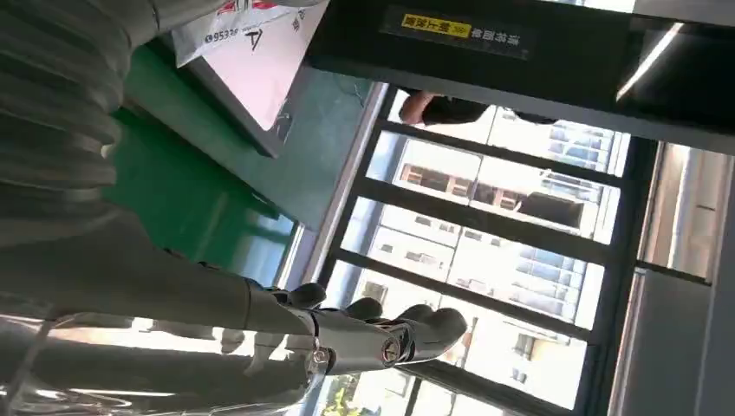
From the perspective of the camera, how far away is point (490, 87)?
0.482m

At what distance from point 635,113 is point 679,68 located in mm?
79

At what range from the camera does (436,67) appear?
509mm

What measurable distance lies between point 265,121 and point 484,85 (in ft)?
0.953

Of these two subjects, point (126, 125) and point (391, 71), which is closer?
point (126, 125)

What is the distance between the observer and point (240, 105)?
1.427 feet

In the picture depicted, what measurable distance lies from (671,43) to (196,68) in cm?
54.4

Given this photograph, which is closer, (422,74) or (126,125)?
(126,125)

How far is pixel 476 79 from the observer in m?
0.489

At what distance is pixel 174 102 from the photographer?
0.382 metres

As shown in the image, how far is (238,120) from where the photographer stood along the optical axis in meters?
0.448

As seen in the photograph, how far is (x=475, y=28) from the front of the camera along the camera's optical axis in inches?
20.17

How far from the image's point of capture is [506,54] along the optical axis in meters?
0.489

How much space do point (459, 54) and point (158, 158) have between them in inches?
15.81

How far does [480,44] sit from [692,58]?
0.246 m

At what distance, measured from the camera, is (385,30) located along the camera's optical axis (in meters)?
0.549

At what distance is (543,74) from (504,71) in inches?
1.86

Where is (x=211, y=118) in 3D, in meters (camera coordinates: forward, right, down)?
(0.438, -0.184, -0.108)

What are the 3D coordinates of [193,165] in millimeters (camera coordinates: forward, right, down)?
(482, -225, -59)

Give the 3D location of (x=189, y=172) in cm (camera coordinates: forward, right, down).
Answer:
(47.8, -22.9, -4.9)
